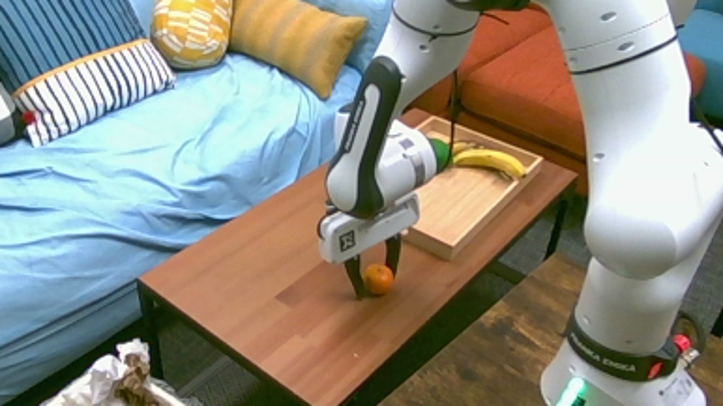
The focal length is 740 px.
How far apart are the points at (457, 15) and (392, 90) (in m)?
0.123
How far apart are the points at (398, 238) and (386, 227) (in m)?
0.047
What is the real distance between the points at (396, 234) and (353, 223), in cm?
11.3
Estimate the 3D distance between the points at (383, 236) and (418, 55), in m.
0.404
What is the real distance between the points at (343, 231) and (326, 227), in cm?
2.9
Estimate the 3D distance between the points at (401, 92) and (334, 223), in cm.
30.9
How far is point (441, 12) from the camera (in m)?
0.917
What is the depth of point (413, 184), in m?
1.099
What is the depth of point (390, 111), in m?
0.980
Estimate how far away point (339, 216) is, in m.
1.219
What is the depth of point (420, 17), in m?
0.933
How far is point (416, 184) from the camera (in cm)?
110.8
